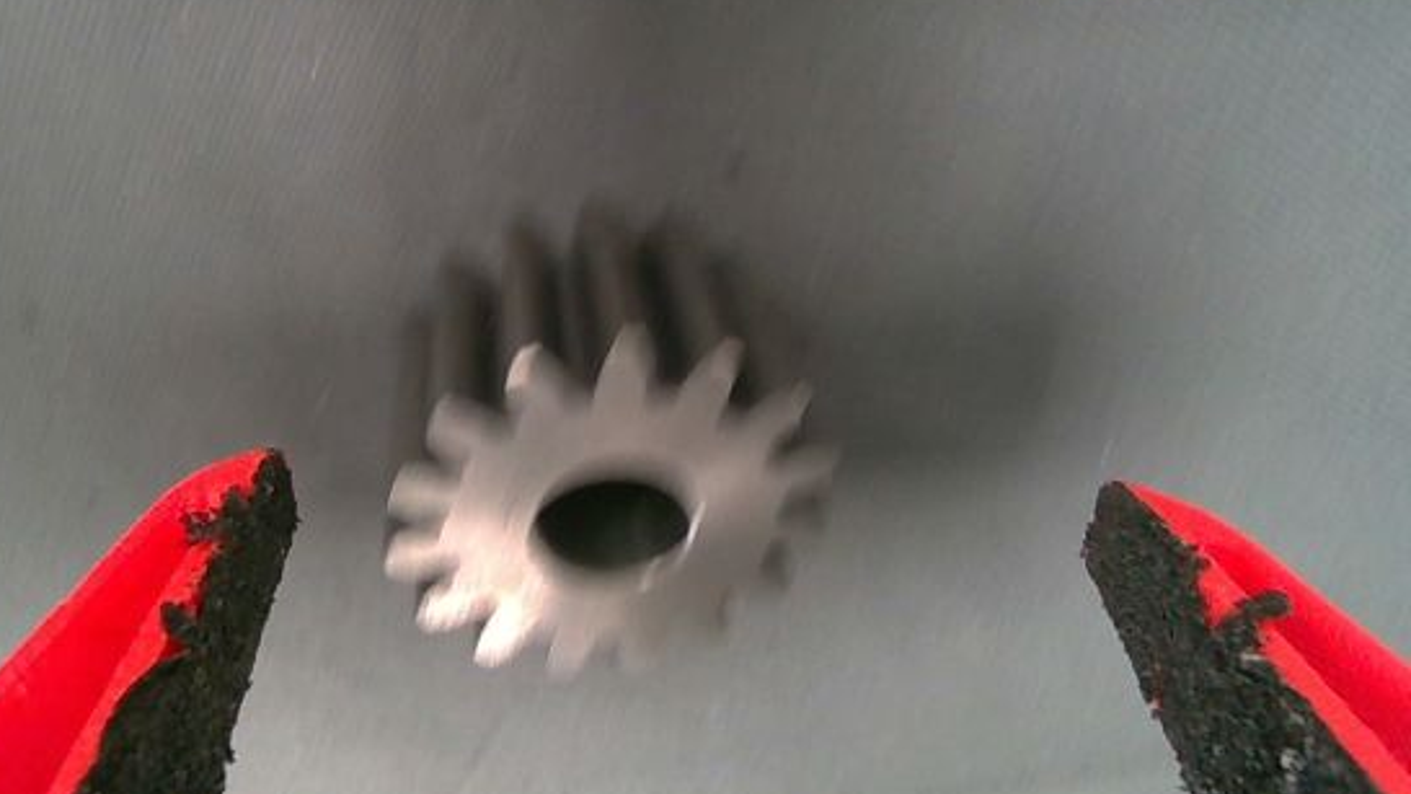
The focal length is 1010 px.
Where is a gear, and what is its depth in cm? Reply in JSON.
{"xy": [580, 523], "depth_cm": 9.9}
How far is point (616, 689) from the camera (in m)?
0.15
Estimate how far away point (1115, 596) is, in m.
0.10
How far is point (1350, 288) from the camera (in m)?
0.12
